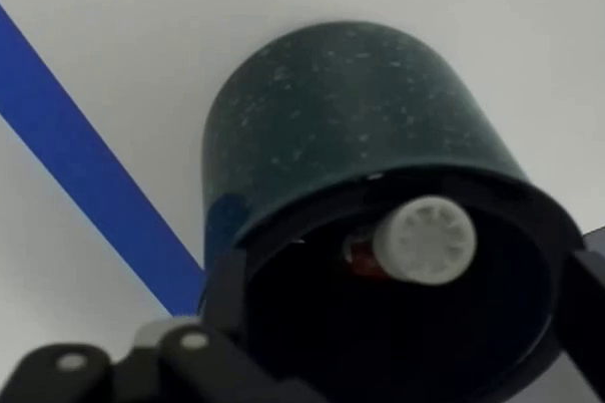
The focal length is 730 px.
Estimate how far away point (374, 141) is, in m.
0.172
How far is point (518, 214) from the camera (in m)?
0.171
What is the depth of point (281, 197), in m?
0.167
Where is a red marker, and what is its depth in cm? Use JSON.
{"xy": [429, 242], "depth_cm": 15.6}
